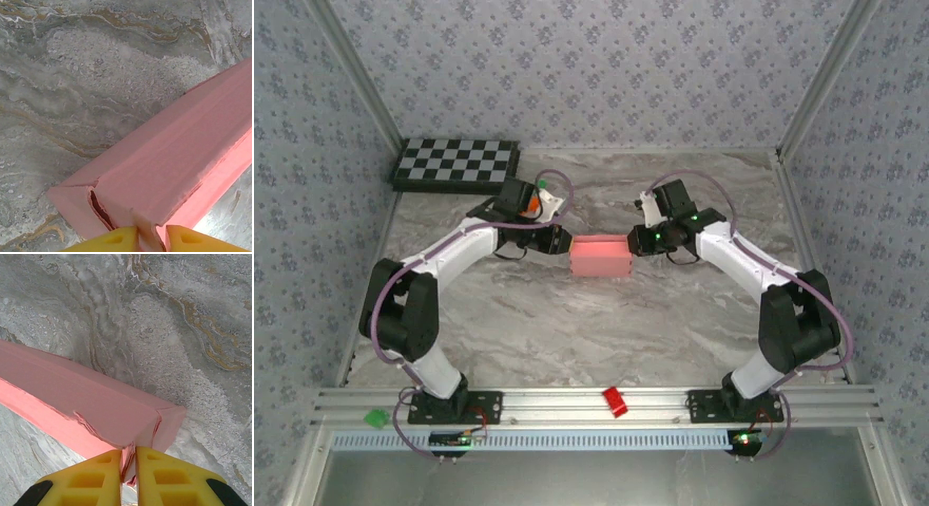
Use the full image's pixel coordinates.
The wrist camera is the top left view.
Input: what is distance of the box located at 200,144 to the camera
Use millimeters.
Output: 112 mm
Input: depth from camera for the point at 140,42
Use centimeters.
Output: 24.9 cm
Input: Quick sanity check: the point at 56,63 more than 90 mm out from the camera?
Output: yes
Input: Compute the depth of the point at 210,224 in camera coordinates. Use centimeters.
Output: 24.7 cm
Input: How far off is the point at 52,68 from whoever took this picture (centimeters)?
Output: 21.3 cm
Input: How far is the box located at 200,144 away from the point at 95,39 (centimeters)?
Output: 15.3 cm
